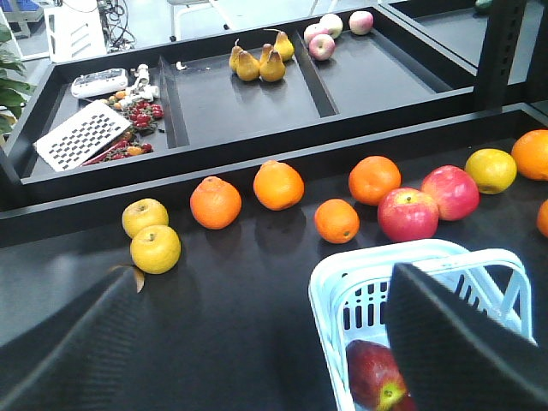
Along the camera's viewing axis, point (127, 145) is one hundred three centimetres out.
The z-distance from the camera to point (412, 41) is one hundred twenty-six centimetres.
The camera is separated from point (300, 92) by one hundred twenty centimetres.
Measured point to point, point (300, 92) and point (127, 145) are forty-nine centimetres apart.
